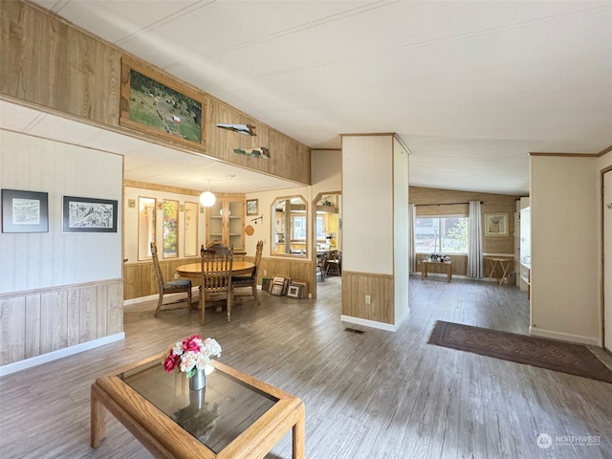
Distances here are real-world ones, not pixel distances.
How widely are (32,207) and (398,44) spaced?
377cm

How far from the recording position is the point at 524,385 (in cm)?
242

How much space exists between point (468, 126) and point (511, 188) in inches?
195

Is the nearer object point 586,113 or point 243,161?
point 586,113

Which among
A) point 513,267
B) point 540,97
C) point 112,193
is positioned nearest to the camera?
point 540,97

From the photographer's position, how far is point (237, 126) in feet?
11.7

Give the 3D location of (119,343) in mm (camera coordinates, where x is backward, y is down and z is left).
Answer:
(-3266, 1436, 2350)

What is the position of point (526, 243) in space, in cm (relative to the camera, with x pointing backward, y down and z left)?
(-640, 34, -543)

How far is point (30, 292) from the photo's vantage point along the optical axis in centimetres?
270

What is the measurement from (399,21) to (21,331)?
170 inches

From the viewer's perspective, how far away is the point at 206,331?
3.68 metres

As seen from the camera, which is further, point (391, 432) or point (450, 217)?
point (450, 217)

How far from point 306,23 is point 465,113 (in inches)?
75.4

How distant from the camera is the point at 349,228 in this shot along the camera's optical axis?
13.8ft

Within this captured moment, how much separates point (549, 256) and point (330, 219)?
26.4 feet

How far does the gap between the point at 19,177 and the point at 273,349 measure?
3.25m

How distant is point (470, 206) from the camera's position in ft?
25.8

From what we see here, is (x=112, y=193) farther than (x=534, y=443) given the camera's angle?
Yes

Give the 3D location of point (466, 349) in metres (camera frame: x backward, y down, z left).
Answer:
(-3.17, 1.46, -1.95)

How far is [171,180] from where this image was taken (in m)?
4.96

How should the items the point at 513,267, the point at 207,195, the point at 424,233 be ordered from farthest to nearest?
1. the point at 424,233
2. the point at 513,267
3. the point at 207,195

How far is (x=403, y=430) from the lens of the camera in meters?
1.87

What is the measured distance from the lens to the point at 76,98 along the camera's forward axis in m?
2.10
